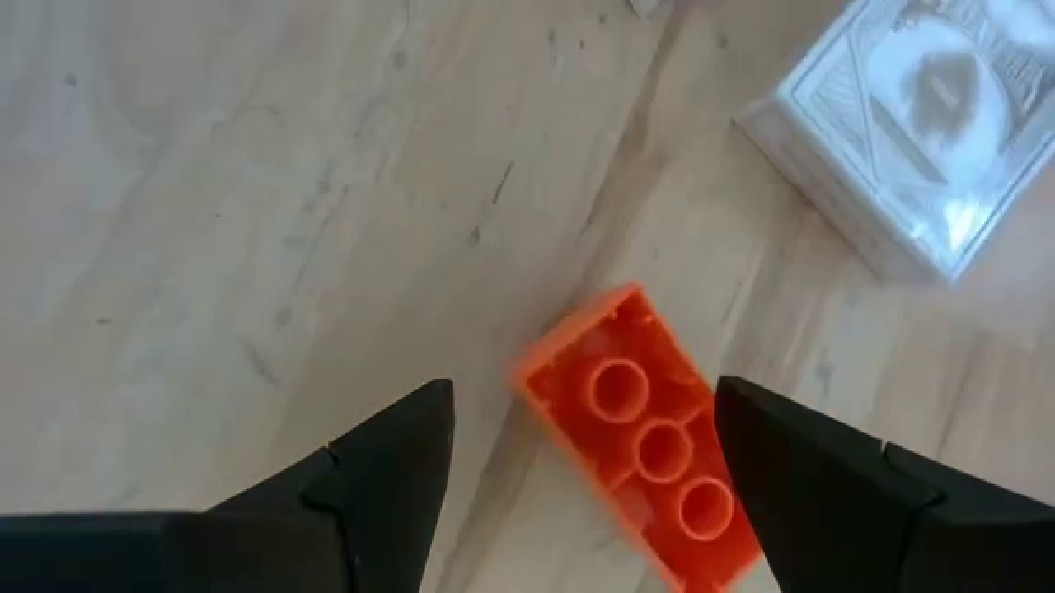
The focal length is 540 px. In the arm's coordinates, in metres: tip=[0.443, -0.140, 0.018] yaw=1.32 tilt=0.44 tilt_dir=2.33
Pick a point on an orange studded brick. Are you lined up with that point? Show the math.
Orange studded brick: at (650, 448)
Going straight down, the gripper lands at: (581, 394)
Gap right in the image ≈ 0.014 m
Gap up in the image ≈ -0.011 m
Image right, in the arm's axes = (cos(yaw), sin(yaw)) = (cos(1.32), sin(1.32)) = (0.248, 0.969)
Image up, in the arm's axes = (-sin(yaw), cos(yaw)) = (-0.969, 0.248)
Move = gap right · image right + gap up · image up = 0.014 · (0.248, 0.969) + (-0.011) · (-0.969, 0.248) = (0.014, 0.011) m
Goal = tip + move = (0.443, -0.140) + (0.014, 0.011) = (0.457, -0.129) m
Length of the move = √(0.014² + 0.011²) = 0.018 m
Lined up (within 0.02 m)? 0.018 < 0.02, so yes
